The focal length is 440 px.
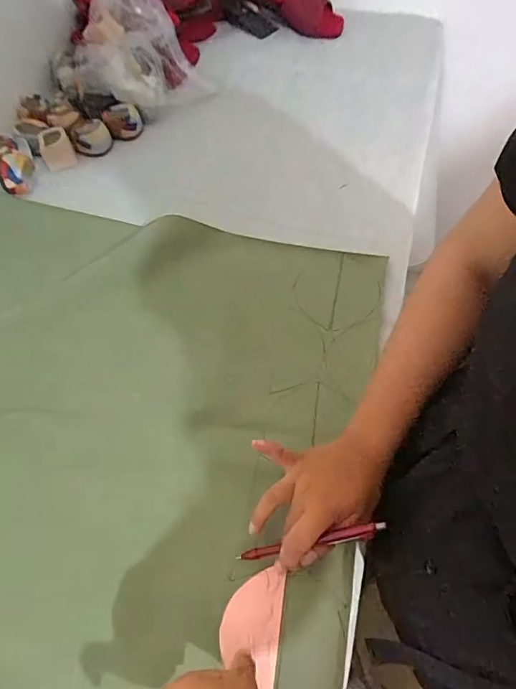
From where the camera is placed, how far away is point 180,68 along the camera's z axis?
0.822m

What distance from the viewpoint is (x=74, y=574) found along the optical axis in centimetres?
43.0

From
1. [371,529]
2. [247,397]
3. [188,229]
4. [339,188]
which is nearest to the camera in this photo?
[371,529]

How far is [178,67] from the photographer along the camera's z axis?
81.5 cm

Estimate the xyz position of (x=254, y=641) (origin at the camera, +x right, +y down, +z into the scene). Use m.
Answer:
(-0.003, 0.261, 0.386)

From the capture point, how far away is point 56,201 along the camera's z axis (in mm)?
673

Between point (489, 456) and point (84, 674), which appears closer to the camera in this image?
point (489, 456)

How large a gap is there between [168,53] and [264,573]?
0.838 metres

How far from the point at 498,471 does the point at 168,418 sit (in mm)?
324

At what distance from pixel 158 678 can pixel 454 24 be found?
3.710 feet

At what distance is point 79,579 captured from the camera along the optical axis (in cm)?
42.7

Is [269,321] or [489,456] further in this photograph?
[269,321]

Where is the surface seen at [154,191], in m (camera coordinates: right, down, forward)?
(-0.159, -0.235, 0.671)

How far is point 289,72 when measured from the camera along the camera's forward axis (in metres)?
0.839

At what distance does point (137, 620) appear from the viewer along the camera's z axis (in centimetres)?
39.9

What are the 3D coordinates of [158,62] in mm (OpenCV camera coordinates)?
(-177, -501, 779)

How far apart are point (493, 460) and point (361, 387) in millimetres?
208

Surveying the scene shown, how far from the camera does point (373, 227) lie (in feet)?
2.110

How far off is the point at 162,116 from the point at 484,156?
0.652 metres

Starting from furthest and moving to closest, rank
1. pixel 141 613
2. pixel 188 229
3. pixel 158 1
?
1. pixel 158 1
2. pixel 188 229
3. pixel 141 613

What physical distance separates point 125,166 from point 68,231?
138mm

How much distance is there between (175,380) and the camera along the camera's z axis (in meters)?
0.513

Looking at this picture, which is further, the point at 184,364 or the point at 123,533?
the point at 184,364
